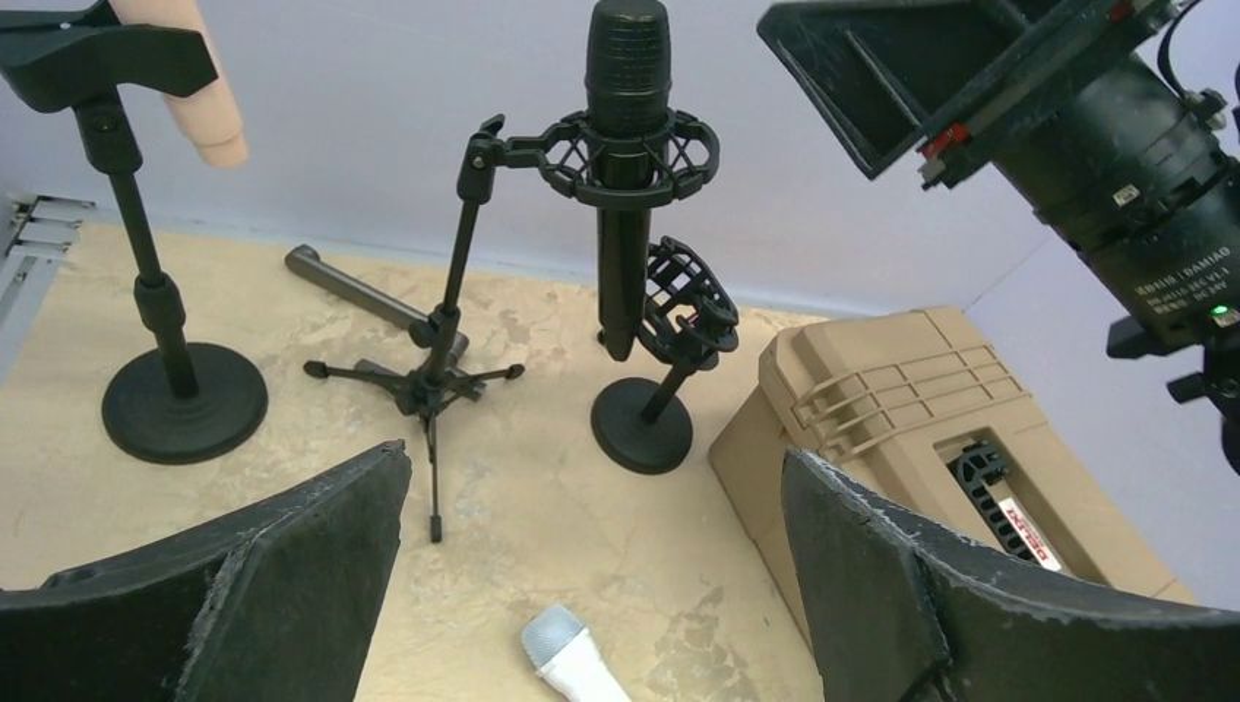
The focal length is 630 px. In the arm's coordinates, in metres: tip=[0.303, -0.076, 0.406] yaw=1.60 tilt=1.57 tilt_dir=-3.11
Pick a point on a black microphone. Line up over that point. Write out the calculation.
Black microphone: at (629, 73)
Going straight down, the gripper lands: below the image
Gap right in the image ≈ 0.013 m
Gap up in the image ≈ 0.231 m
Image right, in the arm's axes = (cos(yaw), sin(yaw)) = (cos(1.60), sin(1.60)) = (-0.029, 1.000)
Image up, in the arm's axes = (-sin(yaw), cos(yaw)) = (-1.000, -0.029)
Move = gap right × image right + gap up × image up = 0.013 × (-0.029, 1.000) + 0.231 × (-1.000, -0.029) = (-0.231, 0.006) m
Goal = tip + move = (0.303, -0.076) + (-0.231, 0.006) = (0.072, -0.070) m
Distance to move = √((-0.231)² + 0.006²) = 0.231 m
Lined up already (within 0.02 m)? 0.231 ≥ 0.02, so no
